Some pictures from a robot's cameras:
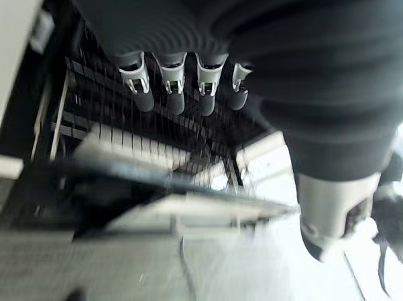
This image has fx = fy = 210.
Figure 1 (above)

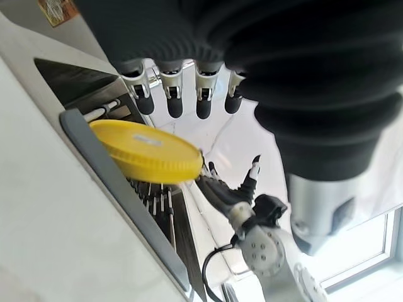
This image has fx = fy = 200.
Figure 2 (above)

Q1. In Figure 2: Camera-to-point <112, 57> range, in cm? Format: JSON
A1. {"answer_cm": 8.1}

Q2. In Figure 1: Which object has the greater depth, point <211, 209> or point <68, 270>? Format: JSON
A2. {"answer": "point <68, 270>"}

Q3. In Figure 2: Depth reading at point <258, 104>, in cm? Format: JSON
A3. {"answer_cm": 7.2}

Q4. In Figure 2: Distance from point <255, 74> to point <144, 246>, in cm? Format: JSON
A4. {"answer_cm": 18.2}

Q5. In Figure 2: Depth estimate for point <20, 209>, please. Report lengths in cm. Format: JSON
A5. {"answer_cm": 9.1}

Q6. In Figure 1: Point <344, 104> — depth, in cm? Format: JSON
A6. {"answer_cm": 5.4}

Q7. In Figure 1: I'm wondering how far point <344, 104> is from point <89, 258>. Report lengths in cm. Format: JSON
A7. {"answer_cm": 81.7}

